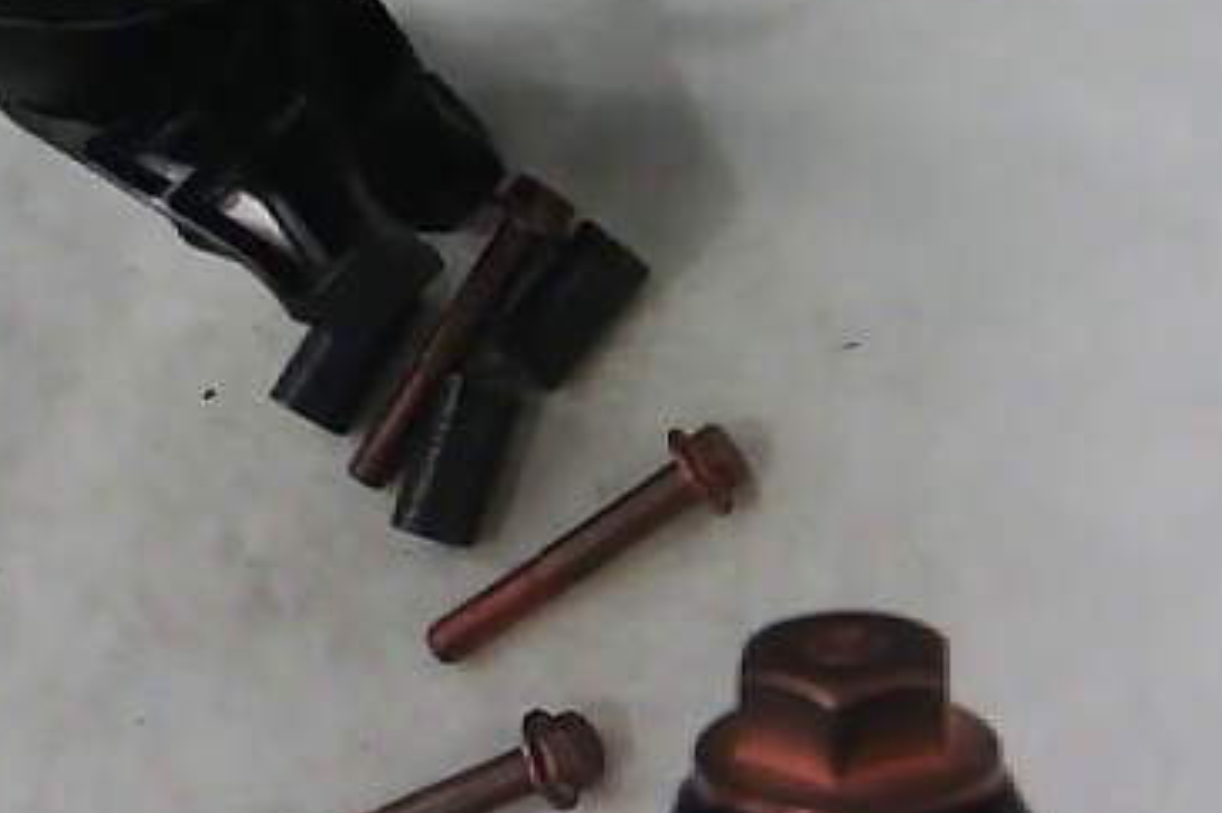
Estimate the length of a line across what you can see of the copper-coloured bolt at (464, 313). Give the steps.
Real size ≈ 7.1 cm
Opposite edges: (353, 472), (550, 192)
Size in the image = √((550 - 353)² + (472 - 192)²) = 342 px
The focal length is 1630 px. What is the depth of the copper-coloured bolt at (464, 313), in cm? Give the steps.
Depth = focal length × real size / size in the image = 1630 × 7.1 / 342 = 33.8 cm
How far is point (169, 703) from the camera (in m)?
0.34
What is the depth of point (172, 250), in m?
0.37
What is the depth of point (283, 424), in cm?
35.4
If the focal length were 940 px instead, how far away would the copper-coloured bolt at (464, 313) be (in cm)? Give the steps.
Depth = focal length × real size / size in the image = 940 × 7.1 / 342 = 19.5 cm
